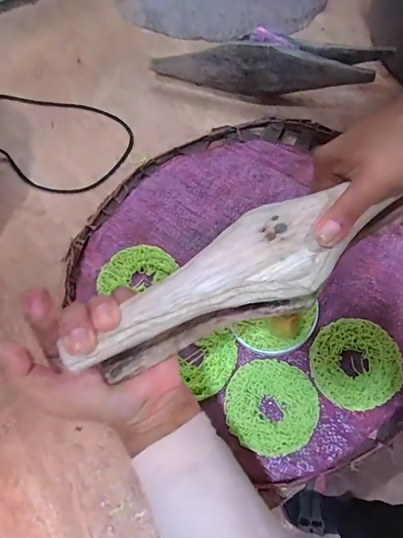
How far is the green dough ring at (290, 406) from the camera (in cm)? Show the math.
Opposite edges: (274, 359), (274, 458)
Physical size ≈ 8.6 cm
Size in pixels = 458 - 359 = 99 px
Focal length ≈ 410 px
Distance = focal length × physical size / size in pixels = 410 × 8.6 / 99 = 35.6 cm
